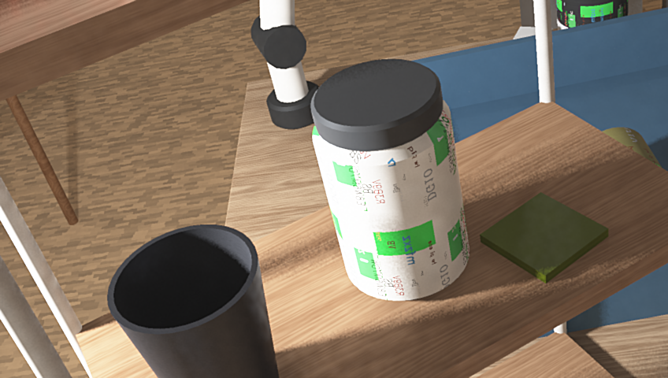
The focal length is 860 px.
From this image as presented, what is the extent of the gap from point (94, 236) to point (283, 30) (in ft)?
4.718

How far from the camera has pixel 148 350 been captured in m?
0.379

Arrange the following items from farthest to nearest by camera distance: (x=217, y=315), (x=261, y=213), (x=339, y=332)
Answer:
(x=261, y=213)
(x=339, y=332)
(x=217, y=315)

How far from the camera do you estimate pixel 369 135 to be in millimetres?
406

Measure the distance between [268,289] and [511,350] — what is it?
0.478 ft

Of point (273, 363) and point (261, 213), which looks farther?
point (261, 213)

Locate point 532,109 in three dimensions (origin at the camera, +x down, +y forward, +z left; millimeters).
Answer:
(-55, 597, -138)

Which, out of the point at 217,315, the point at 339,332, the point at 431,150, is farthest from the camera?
the point at 339,332

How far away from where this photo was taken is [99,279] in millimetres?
2156

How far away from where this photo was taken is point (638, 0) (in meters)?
2.253

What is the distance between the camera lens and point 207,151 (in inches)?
99.42

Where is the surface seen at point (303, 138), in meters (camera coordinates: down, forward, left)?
(-0.064, 1.089, 0.039)

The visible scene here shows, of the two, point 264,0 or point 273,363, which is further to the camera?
point 264,0

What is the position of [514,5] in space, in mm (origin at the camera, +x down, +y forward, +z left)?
(-610, 2855, -602)

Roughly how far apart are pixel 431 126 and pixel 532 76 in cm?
67.2

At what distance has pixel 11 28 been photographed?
270mm

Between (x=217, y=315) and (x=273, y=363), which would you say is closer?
(x=217, y=315)

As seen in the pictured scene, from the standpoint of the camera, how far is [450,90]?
3.460ft

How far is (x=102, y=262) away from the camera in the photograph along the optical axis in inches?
86.97

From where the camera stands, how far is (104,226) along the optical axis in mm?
2333

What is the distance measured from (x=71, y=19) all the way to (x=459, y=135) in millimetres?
792

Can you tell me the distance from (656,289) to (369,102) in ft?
1.400

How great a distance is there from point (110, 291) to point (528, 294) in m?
0.219
